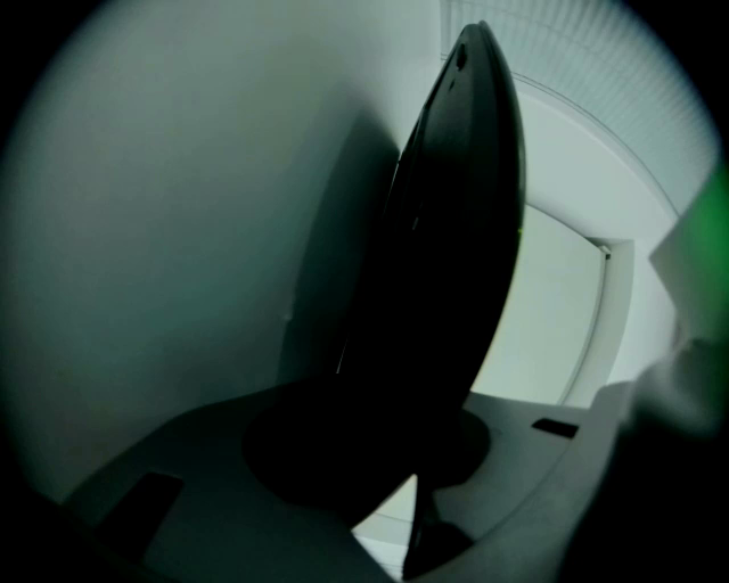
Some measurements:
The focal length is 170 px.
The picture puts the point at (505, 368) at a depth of 51.5 centimetres.
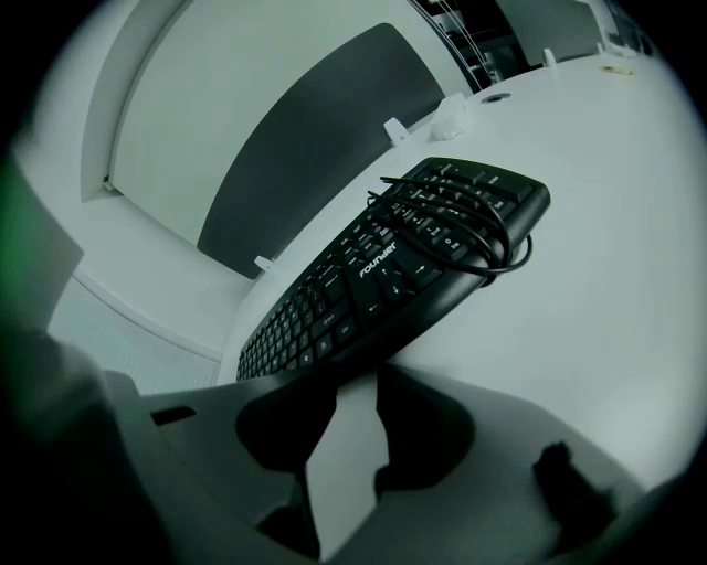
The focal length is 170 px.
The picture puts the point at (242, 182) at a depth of 32.4 centimetres.
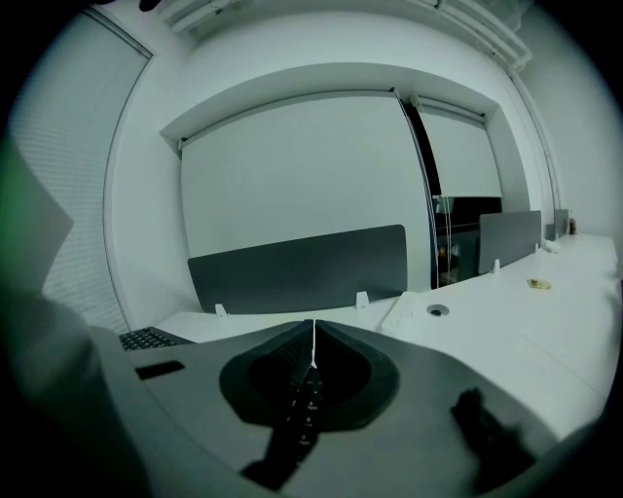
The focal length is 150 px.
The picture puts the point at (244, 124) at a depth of 57.0 centimetres.
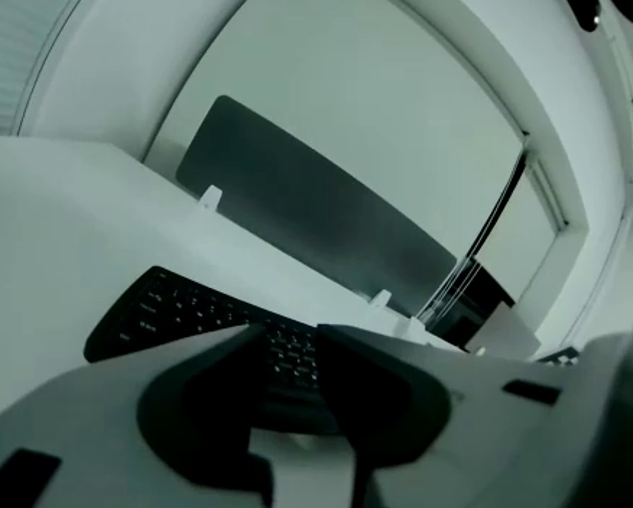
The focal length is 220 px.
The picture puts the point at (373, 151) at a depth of 65.5 centimetres.
